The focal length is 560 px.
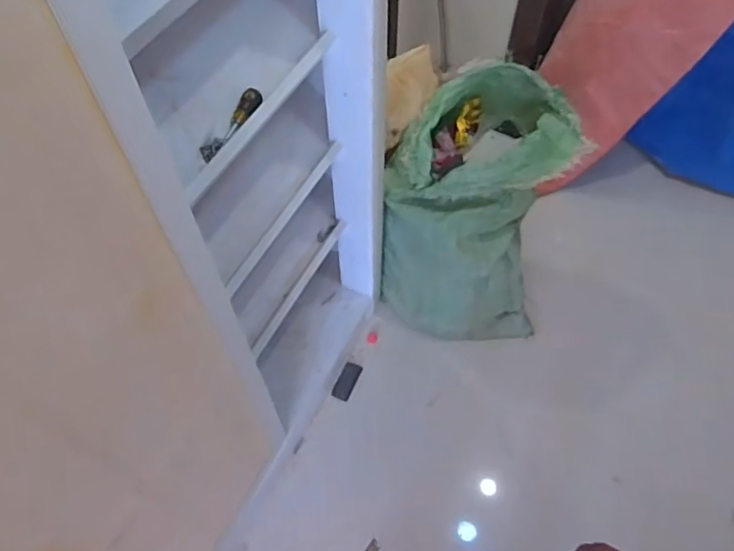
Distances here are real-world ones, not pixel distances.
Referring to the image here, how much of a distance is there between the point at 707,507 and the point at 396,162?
3.811ft

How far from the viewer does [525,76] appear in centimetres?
132.6

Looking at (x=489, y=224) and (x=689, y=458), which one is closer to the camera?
(x=489, y=224)

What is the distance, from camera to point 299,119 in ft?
3.824

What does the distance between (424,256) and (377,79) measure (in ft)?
1.901

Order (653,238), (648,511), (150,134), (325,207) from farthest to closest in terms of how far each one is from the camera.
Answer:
(653,238), (648,511), (325,207), (150,134)

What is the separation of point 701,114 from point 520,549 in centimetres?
142.3

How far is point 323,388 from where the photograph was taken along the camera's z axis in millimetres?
1605

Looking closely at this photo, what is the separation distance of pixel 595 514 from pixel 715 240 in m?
1.004

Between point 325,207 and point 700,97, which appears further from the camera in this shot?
point 700,97

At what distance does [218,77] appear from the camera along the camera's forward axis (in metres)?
0.893

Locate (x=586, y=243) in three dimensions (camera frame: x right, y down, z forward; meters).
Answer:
(0.736, -0.107, 1.931)

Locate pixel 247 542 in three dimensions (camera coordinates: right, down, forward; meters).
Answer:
(-0.306, 0.681, 1.421)

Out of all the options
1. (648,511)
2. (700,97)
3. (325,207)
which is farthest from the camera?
(700,97)

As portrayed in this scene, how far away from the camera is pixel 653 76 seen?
5.242 ft

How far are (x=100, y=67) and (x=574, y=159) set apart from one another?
1.078 metres

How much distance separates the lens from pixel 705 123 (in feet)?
5.914

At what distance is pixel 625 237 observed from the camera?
194.9cm

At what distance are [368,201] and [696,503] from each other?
1121mm

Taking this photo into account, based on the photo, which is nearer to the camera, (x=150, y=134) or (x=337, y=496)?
(x=150, y=134)

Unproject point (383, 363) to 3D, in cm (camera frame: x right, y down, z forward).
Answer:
(4.6, 26.0, 166.7)

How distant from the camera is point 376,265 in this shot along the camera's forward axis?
1605mm

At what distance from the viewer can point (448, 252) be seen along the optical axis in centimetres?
143.5
